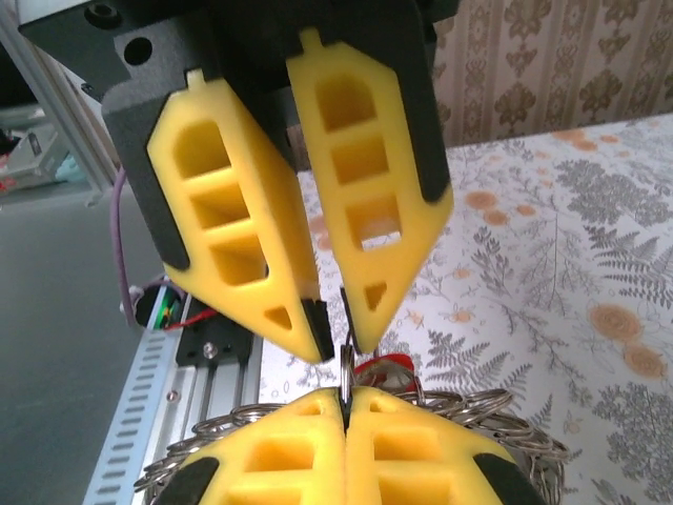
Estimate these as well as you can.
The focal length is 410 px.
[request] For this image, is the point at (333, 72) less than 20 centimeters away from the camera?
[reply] yes
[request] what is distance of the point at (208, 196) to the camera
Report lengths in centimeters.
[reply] 8.4 centimeters
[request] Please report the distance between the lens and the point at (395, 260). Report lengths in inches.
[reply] 3.3 inches
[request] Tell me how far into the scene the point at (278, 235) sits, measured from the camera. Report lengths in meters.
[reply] 0.083 meters
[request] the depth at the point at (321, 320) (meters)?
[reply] 0.092 meters
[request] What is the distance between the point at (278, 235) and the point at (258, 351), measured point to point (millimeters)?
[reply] 331 millimeters
